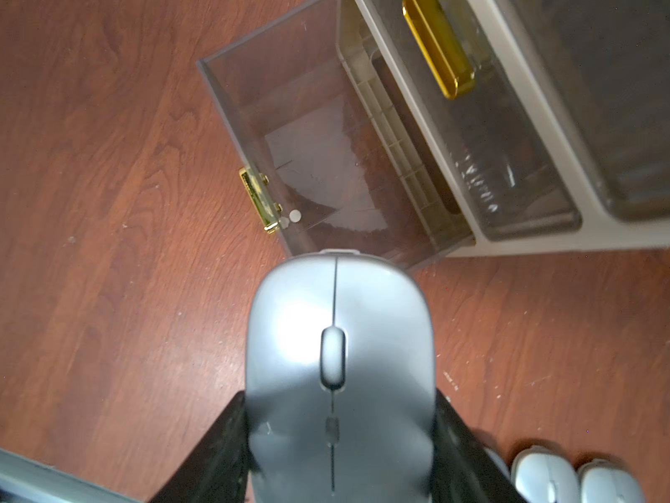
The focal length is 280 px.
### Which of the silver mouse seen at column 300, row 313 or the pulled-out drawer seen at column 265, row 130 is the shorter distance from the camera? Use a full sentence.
Between the silver mouse seen at column 300, row 313 and the pulled-out drawer seen at column 265, row 130, the lens is nearest to the silver mouse.

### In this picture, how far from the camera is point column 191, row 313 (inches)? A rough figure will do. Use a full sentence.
The z-distance from the camera to point column 191, row 313 is 10 in.

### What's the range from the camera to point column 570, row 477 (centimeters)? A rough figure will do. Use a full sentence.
The distance between the lens and point column 570, row 477 is 24 cm.

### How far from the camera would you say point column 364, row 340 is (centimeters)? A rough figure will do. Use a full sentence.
In camera coordinates, point column 364, row 340 has a depth of 8 cm.

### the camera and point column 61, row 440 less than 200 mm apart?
Nope

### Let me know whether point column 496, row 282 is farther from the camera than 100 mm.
Yep

